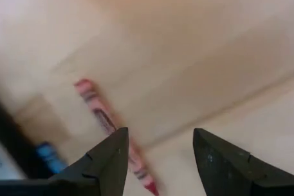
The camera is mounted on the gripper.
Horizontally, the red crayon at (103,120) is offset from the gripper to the left.
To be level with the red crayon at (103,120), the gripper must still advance 1 in.
